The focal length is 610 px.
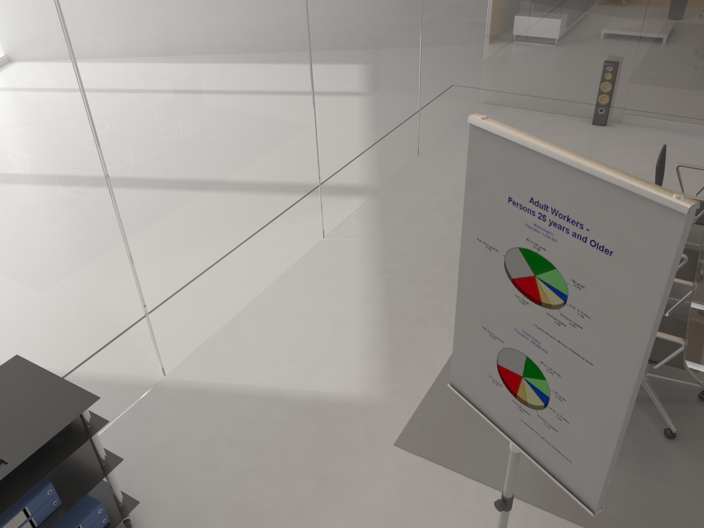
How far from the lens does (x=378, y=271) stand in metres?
4.75

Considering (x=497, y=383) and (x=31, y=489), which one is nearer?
(x=497, y=383)

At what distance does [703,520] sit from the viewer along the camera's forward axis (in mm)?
2920

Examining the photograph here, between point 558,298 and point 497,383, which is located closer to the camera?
point 558,298

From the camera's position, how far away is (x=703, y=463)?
319 cm

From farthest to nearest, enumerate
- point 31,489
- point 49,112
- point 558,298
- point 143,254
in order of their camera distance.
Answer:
point 143,254, point 49,112, point 31,489, point 558,298

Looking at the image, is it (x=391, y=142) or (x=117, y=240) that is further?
(x=391, y=142)

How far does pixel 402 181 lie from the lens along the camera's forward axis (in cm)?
603

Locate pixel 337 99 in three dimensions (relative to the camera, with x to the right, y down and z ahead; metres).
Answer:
(-0.11, -1.30, 4.81)

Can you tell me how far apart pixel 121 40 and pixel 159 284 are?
4.48 feet

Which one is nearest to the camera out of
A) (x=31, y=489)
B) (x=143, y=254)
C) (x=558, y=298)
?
(x=558, y=298)

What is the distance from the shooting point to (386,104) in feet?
18.3

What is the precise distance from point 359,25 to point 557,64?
3.32 metres

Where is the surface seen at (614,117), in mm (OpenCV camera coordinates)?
(3045, -1704, 7078)

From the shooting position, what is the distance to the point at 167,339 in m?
3.79

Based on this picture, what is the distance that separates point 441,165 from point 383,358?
297 centimetres

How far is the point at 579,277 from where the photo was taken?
157 centimetres

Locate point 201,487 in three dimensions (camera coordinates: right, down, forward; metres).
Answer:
(-0.79, 1.16, 3.18)

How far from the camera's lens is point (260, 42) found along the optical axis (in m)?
3.84

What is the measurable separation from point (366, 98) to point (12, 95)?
315 centimetres

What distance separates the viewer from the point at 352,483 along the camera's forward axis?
10.4 feet

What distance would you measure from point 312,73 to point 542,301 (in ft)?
10.5

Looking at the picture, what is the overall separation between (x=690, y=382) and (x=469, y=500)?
1.64m
